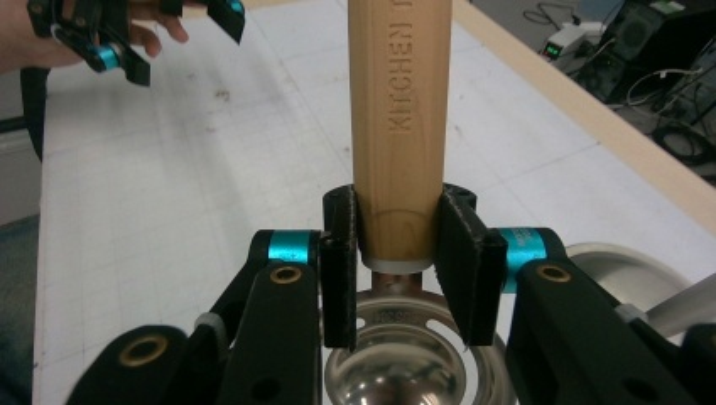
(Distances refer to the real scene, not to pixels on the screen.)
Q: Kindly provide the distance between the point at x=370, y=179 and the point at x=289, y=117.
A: About 308 mm
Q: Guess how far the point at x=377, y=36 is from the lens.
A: About 82 mm
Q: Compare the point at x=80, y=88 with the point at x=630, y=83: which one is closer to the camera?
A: The point at x=80, y=88
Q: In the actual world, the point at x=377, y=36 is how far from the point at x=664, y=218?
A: About 360 mm
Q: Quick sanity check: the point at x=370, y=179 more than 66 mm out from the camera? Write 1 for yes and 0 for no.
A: 1
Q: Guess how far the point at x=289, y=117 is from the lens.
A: About 381 mm
